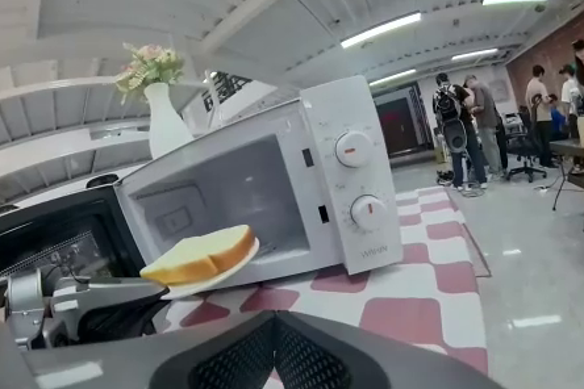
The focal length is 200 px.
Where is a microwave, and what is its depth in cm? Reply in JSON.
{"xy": [292, 184], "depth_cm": 26.1}
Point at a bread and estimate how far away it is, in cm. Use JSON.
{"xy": [205, 254], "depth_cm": 20.7}
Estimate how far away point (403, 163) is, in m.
4.611
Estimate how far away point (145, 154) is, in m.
1.369
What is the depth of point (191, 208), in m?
0.517
